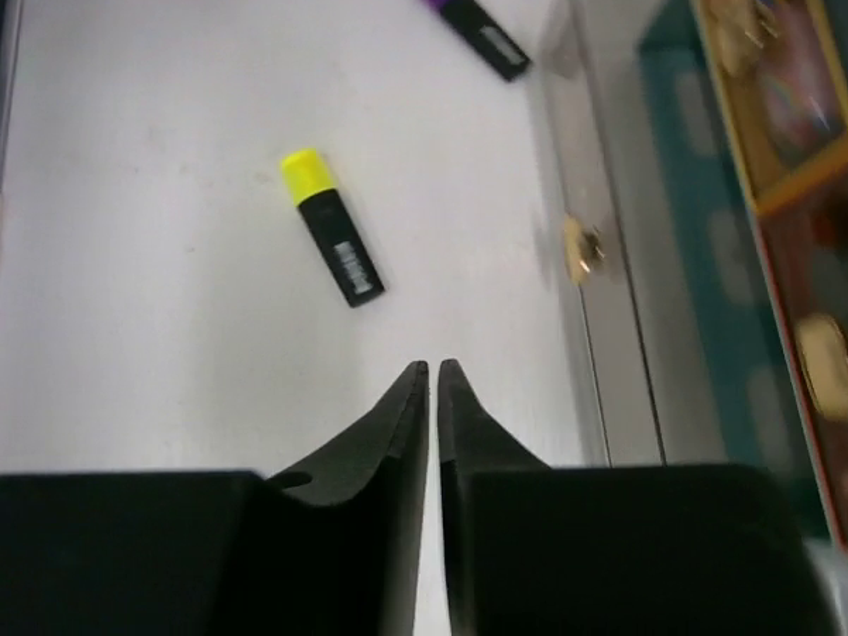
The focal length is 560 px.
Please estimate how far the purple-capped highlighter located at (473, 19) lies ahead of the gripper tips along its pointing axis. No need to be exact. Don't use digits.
Thirty-one centimetres.
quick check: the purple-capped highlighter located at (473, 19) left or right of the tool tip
Right.
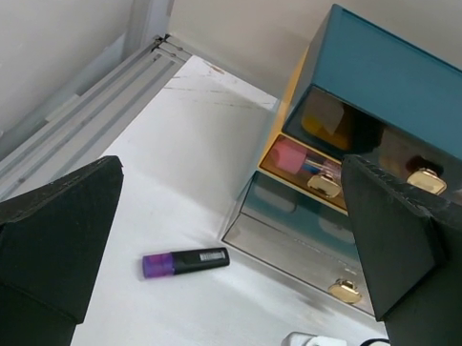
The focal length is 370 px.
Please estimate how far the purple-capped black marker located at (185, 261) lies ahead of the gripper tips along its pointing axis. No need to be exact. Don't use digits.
Seven centimetres.
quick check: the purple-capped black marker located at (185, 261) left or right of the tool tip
Left.
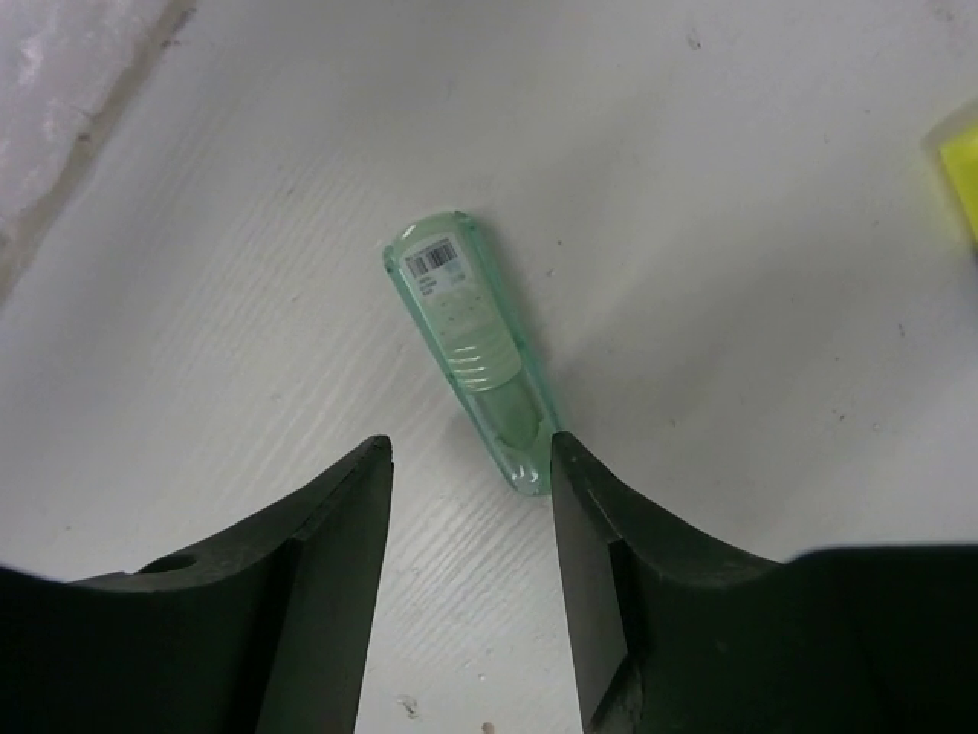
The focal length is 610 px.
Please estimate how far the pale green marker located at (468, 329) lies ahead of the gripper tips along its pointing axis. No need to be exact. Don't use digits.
Three centimetres.
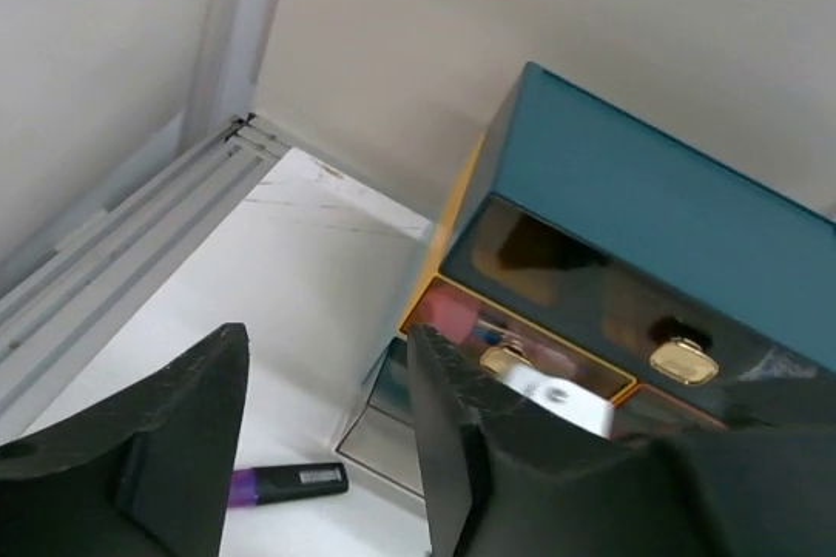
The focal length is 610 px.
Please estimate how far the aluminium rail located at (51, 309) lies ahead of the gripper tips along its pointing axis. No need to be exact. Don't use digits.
Twenty-one centimetres.
